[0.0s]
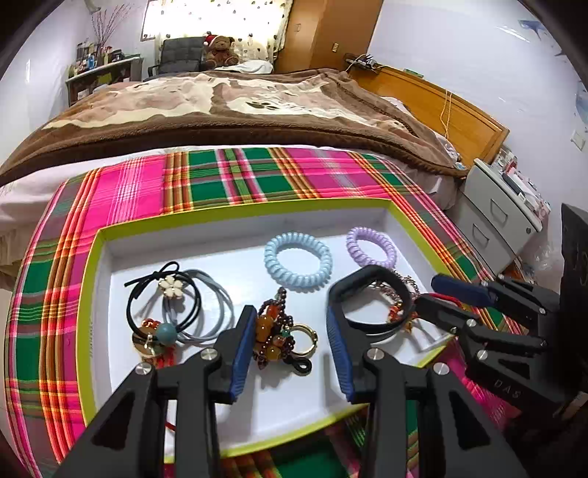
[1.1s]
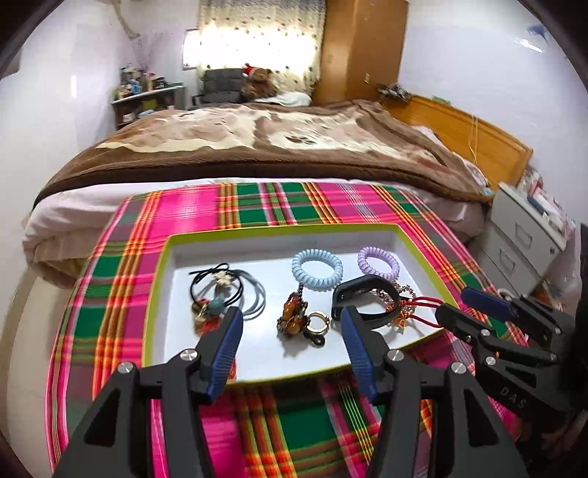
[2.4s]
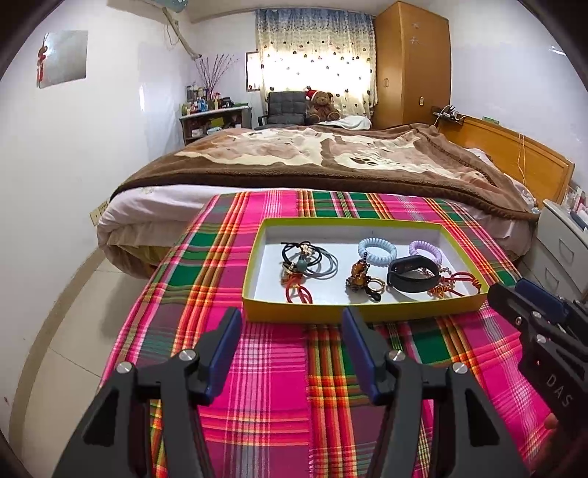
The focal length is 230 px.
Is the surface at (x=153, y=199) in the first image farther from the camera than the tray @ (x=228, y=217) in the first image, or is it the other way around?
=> The surface at (x=153, y=199) in the first image
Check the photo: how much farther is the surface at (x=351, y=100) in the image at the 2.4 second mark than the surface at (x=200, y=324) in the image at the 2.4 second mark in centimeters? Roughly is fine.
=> Roughly 194 centimetres
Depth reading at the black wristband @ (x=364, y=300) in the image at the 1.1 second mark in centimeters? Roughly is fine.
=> Roughly 22 centimetres
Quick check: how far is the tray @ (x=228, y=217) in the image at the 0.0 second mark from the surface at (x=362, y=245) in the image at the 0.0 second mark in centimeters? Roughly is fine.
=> Roughly 13 centimetres
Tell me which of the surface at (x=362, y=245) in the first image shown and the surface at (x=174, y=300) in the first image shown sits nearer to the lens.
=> The surface at (x=174, y=300) in the first image shown
